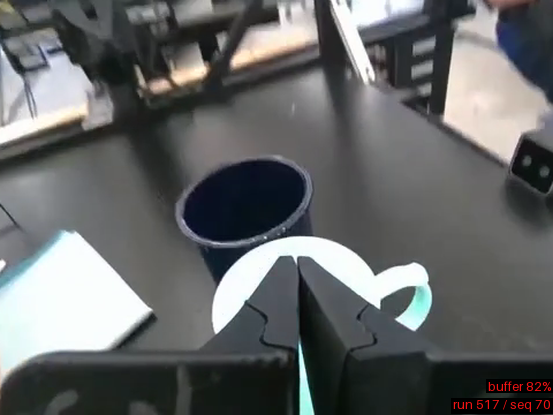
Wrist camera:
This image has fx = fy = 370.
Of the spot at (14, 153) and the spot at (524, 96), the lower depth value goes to the spot at (14, 153).
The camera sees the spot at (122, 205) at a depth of 435mm.
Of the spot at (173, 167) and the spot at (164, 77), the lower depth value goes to the spot at (173, 167).
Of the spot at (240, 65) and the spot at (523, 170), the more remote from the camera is the spot at (240, 65).
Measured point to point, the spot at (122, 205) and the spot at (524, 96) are 2062mm apart.
